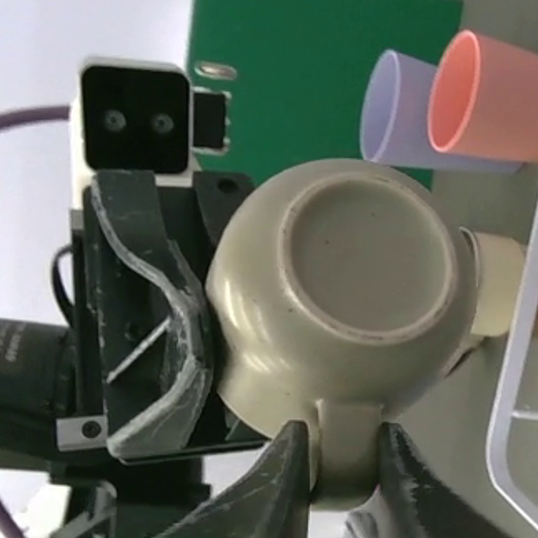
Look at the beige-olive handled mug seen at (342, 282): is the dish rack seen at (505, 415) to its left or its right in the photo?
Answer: Right.
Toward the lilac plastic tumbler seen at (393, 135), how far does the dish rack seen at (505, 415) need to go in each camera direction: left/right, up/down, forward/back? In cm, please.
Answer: Left 4.7 cm, up 19.2 cm and forward 17.1 cm.
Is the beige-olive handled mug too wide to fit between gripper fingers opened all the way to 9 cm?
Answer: No.
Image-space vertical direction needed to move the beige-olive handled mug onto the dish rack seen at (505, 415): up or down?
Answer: Down.
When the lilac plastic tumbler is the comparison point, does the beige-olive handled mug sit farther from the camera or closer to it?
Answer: Closer.
